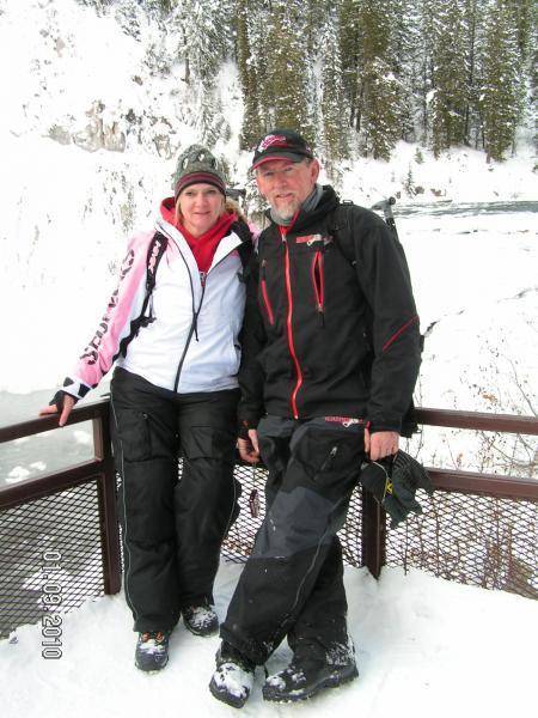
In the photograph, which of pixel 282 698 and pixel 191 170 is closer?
pixel 282 698

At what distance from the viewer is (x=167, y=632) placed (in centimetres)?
266

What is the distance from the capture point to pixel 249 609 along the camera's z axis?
2.37 m

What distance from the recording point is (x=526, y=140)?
42250 mm

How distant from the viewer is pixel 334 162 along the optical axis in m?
34.9

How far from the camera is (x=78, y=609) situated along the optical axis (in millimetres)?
2982

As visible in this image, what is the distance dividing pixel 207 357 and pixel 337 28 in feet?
153

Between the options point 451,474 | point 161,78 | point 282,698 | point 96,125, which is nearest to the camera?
point 282,698

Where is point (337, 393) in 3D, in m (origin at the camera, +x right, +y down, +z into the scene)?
(0.28, 0.14, 2.50)

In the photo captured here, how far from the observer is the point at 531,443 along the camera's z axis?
7258 millimetres

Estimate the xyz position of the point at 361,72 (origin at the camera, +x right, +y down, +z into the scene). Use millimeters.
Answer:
(6159, -19033, 41094)

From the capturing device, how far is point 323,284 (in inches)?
98.7

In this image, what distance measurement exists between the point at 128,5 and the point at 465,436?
37073mm

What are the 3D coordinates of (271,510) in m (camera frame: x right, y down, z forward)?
(0.01, 0.61, 2.50)

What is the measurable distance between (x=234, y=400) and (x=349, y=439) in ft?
2.16

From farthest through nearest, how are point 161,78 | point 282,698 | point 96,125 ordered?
point 161,78, point 96,125, point 282,698

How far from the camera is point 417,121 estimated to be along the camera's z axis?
43688 mm

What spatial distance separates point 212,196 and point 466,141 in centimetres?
4383

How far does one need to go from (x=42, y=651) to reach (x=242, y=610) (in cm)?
97

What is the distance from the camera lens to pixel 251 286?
9.40 ft

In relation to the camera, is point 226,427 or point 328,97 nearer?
point 226,427

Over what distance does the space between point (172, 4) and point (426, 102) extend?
58.9ft

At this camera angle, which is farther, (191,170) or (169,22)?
(169,22)
